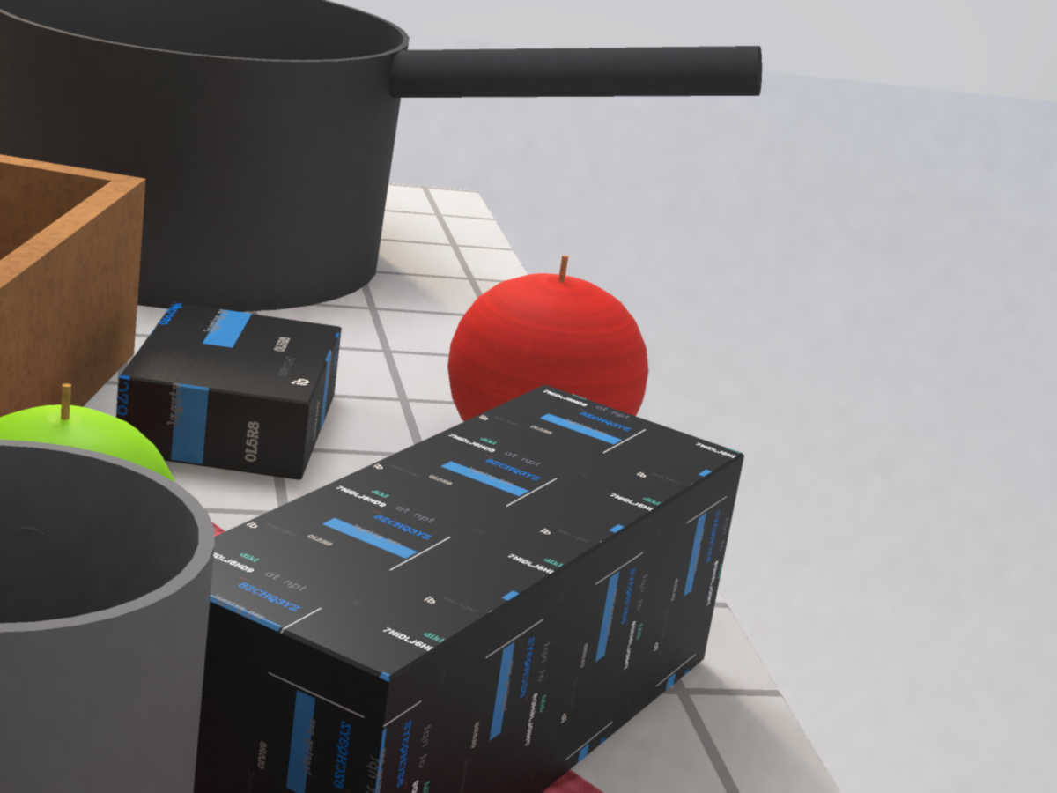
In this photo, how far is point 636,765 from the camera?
50.8 centimetres

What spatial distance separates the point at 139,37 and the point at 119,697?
68.0 cm

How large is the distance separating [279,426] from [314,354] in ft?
0.167

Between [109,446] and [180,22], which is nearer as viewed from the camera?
[109,446]

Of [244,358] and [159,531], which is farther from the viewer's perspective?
[244,358]

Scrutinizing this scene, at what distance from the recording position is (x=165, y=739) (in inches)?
13.26

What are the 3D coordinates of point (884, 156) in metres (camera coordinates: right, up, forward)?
(0.867, 0.584, 4.398)

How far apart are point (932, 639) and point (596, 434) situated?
1551 millimetres

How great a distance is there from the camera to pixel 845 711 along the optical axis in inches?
72.07

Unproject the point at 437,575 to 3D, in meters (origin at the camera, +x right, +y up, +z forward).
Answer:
(-0.022, -0.044, 0.440)

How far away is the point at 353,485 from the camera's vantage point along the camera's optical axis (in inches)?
18.99

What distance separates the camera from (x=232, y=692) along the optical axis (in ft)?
1.370

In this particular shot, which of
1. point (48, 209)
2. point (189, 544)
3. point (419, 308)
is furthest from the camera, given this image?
point (419, 308)

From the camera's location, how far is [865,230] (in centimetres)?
368.9

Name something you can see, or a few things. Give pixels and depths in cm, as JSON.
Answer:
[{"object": "mug", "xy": [114, 663], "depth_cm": 31.8}]

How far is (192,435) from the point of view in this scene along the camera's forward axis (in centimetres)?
65.0

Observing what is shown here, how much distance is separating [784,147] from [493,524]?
12.986 feet

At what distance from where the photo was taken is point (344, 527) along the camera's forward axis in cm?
45.8
